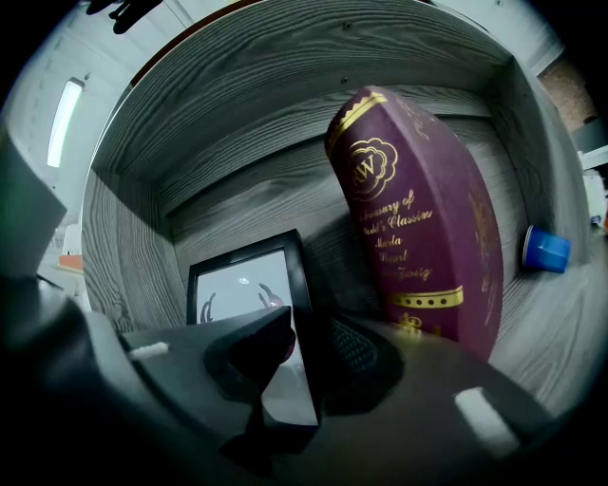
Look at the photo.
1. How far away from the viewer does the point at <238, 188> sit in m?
I'd estimate 0.160 m.
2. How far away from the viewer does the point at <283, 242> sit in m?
I'd estimate 0.126 m.
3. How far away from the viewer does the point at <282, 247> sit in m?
I'd estimate 0.125 m.
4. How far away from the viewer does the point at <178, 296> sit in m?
I'd estimate 0.158 m.
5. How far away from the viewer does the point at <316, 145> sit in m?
I'd estimate 0.146 m.
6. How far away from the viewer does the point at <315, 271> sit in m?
I'd estimate 0.146 m.
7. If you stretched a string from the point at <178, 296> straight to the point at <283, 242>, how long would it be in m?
My estimate is 0.184 m.
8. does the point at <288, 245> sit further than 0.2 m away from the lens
No.
